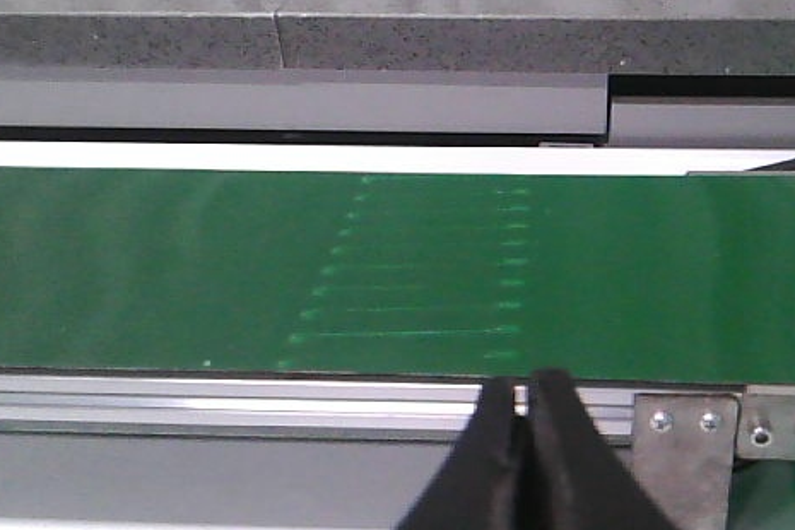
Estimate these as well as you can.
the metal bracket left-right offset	5.0 cm to the right
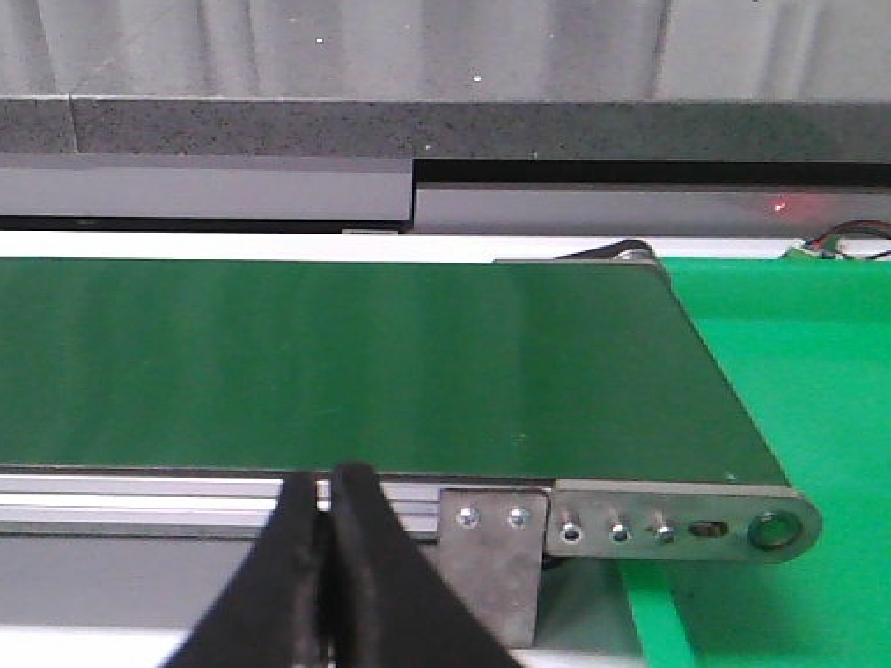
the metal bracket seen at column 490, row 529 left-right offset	5.0 cm to the right
